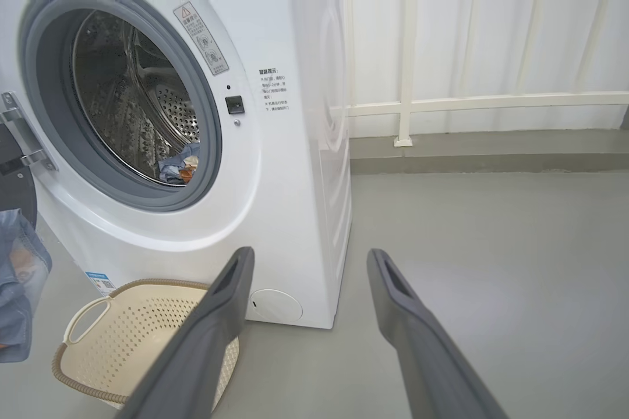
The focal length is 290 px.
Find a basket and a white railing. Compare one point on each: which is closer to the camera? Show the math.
Basket: pixel (103, 361), depth: about 54.9 cm
White railing: pixel (597, 98), depth: about 96.2 cm
Depths: 54.9 < 96.2
Closer to the camera: basket
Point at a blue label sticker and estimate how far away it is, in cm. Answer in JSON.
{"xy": [98, 278], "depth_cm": 65.9}
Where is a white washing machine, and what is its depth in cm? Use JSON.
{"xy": [158, 128], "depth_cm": 60.7}
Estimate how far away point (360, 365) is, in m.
0.53
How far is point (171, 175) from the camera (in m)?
0.59
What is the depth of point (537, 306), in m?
0.58
